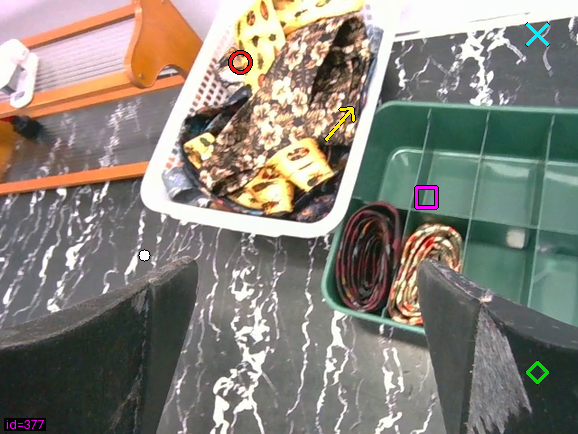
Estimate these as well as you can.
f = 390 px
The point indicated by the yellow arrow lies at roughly 0.408 metres from the camera.
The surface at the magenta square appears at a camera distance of 0.449 metres.
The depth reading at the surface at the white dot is 0.588 metres.
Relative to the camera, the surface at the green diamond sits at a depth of 0.063 metres.
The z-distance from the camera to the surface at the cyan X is 0.474 metres.
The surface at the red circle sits 0.540 metres from the camera.
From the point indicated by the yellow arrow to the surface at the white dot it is 0.370 metres.
